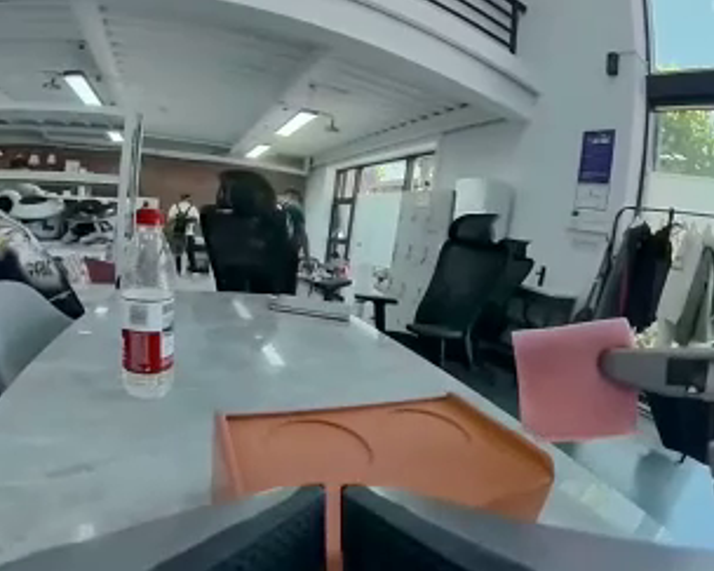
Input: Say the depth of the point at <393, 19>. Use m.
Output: 2.38 m.
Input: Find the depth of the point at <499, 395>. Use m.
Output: 2.42 m.
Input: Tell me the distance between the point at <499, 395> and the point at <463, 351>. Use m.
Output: 1.13 m.
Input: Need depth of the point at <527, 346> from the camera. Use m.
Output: 0.31 m.
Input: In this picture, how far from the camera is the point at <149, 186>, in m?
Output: 4.67 m.
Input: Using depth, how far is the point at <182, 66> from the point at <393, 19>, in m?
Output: 2.19 m.
